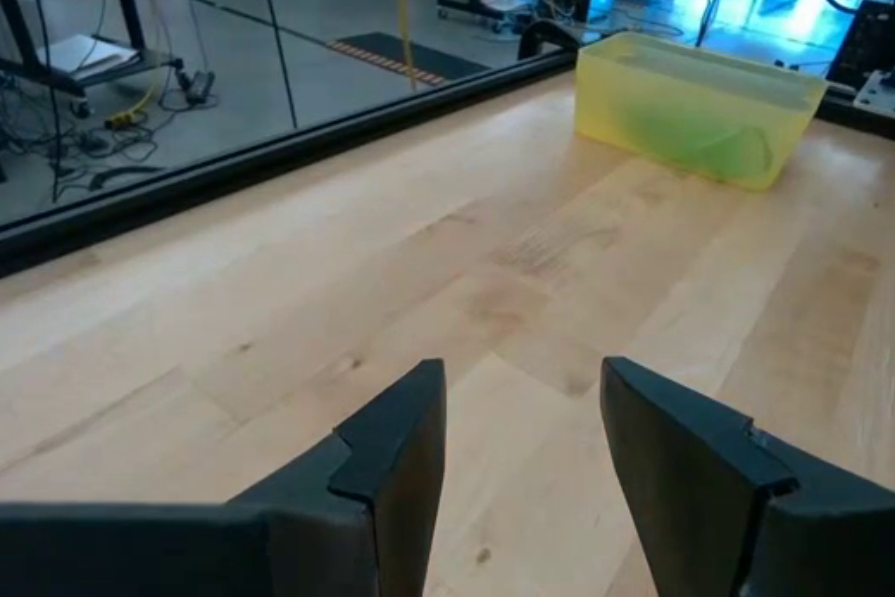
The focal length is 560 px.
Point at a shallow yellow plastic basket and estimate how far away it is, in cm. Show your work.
Pixel: (699, 107)
Edge pixels: (576, 83), (799, 136)
Size in the image = √((799 − 576)² + (136 − 83)²) = 229 px
True size ≈ 17.3 cm
Depth = focal length × true size / size in the image = 560 × 17.3 / 229 = 42.3 cm
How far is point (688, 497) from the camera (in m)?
0.07
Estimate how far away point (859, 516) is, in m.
0.04
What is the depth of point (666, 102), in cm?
43.4
